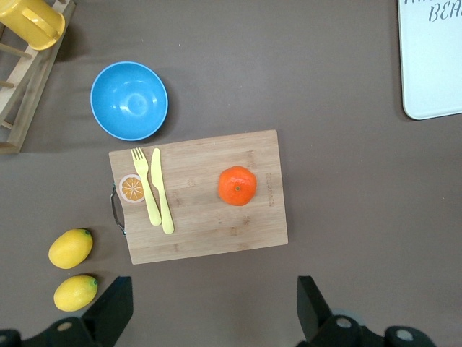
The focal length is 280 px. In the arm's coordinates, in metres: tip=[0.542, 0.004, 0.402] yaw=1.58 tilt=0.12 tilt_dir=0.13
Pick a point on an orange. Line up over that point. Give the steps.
Orange: pixel (236, 181)
Where the gripper would land: (224, 171)
Error right in the image ≈ 0.021 m
Error up in the image ≈ -0.014 m
Image right, in the arm's axes = (cos(yaw), sin(yaw)) = (cos(1.58), sin(1.58)) = (-0.009, 1.000)
Image up, in the arm's axes = (-sin(yaw), cos(yaw)) = (-1.000, -0.009)
Move = error right × image right + error up × image up = 0.021 × (-0.009, 1.000) + (-0.014) × (-1.000, -0.009) = (0.014, 0.021) m
Goal = tip + move = (0.542, 0.004) + (0.014, 0.021) = (0.556, 0.025) m
Distance to move = √(0.014² + 0.021²) = 0.025 m
Lined up before the move (within 0.02 m)? 0.025 ≥ 0.02, so no
